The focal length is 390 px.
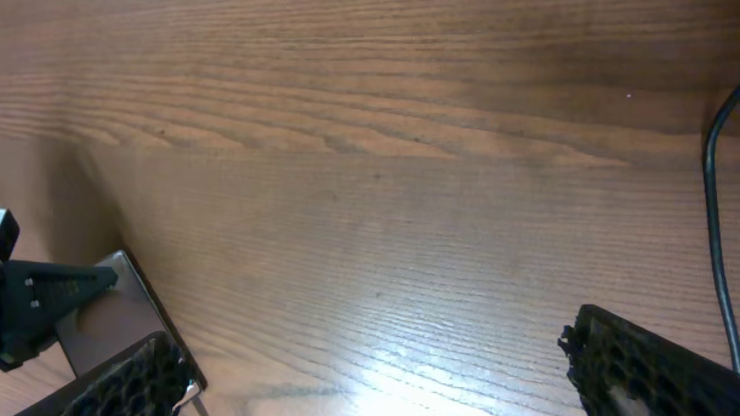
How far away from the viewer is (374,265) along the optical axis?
29.5cm

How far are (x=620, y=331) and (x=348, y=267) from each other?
23.9cm

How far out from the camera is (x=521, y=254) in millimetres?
260

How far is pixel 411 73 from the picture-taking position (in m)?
0.29

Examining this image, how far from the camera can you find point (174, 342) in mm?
356

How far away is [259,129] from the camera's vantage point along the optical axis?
1.108ft

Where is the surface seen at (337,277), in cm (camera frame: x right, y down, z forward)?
(-2.5, 5.3, 30.4)

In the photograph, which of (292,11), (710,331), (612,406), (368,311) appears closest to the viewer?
(612,406)

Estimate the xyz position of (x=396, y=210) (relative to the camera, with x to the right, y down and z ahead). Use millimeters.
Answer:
(19, 2, 291)

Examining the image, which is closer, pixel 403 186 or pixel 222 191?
pixel 403 186

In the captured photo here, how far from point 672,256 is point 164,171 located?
40.5 centimetres

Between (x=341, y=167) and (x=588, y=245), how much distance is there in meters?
0.18

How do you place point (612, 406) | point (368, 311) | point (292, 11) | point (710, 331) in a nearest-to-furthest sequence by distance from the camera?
1. point (612, 406)
2. point (710, 331)
3. point (368, 311)
4. point (292, 11)

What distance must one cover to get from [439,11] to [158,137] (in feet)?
0.93

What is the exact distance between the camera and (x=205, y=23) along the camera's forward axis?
0.37 meters

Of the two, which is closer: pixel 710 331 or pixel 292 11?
pixel 710 331

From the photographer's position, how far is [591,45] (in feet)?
0.83

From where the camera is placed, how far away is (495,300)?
10.38 inches

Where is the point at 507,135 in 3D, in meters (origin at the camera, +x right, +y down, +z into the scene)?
(0.093, -0.049, 0.268)

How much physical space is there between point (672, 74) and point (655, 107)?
0.02 meters

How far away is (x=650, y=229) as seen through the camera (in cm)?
23.6

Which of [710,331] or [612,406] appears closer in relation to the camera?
[612,406]

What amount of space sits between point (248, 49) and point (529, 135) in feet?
0.81
